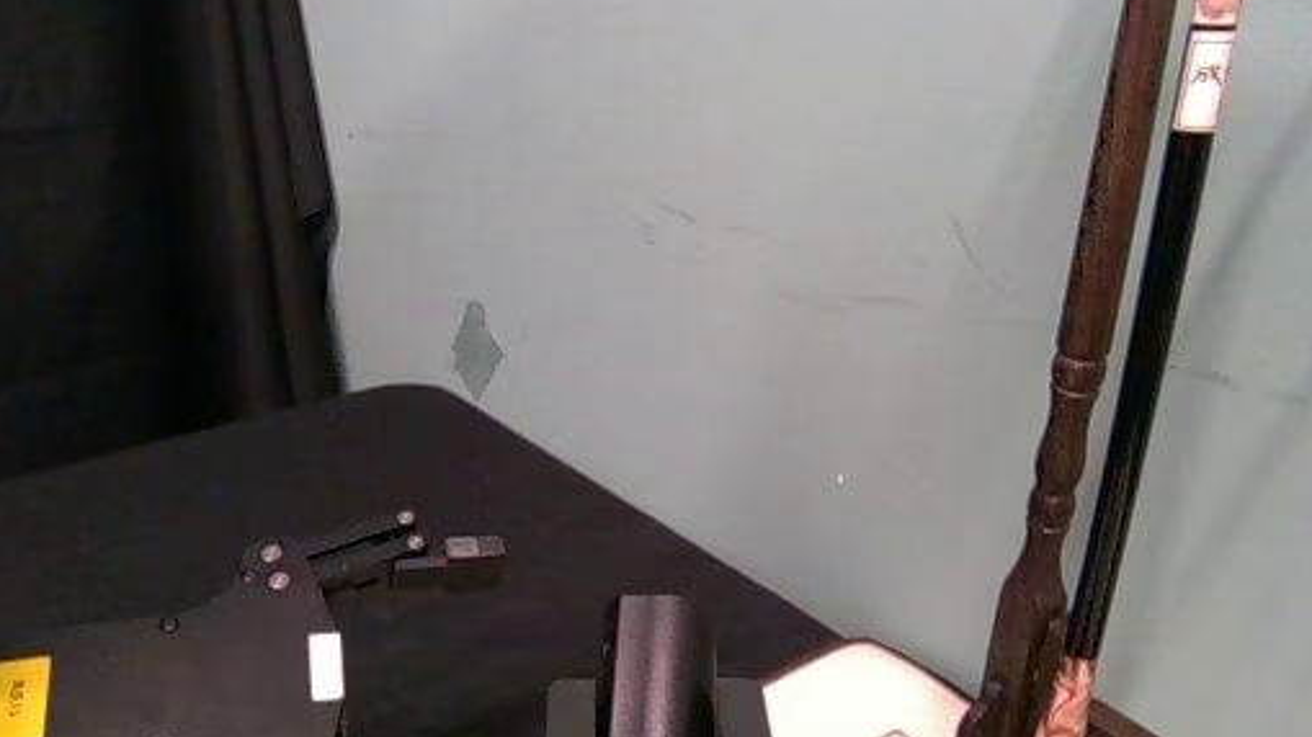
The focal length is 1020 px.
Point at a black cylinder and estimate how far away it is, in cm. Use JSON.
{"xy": [656, 727], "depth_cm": 15.6}
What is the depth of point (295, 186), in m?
0.834
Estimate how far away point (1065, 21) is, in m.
0.343
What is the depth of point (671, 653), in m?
0.162
